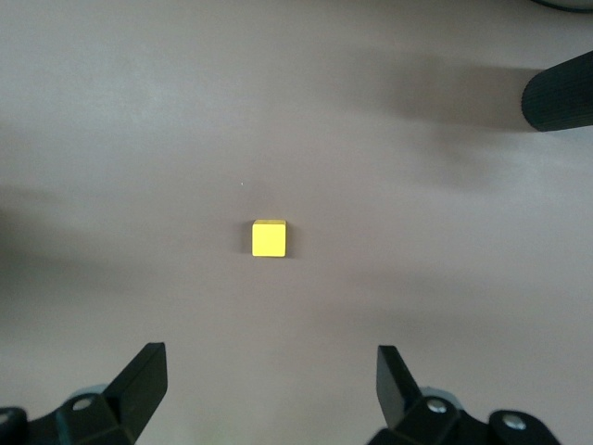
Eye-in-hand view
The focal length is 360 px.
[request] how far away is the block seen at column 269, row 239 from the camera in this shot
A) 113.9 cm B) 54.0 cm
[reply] B)
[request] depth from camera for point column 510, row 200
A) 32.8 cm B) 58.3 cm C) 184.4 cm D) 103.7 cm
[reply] B)
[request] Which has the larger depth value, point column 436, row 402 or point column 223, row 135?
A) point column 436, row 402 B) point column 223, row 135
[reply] B)
